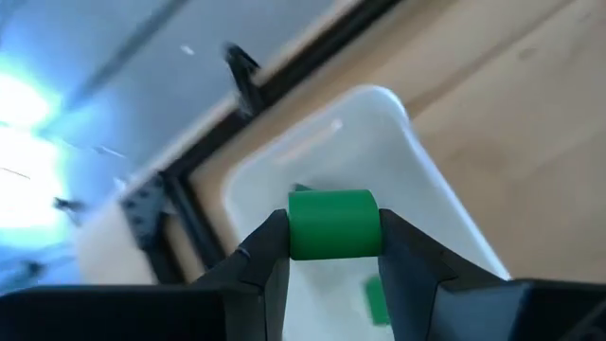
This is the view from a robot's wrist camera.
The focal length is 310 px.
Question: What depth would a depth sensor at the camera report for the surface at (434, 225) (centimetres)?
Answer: 24.7 centimetres

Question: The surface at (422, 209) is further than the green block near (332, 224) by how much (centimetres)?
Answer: 15.3 centimetres

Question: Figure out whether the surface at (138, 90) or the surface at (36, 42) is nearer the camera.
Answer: the surface at (138, 90)

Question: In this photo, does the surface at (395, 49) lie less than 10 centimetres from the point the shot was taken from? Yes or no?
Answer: no

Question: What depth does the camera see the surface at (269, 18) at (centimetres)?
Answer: 133.0 centimetres

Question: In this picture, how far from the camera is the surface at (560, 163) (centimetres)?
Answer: 22.6 centimetres

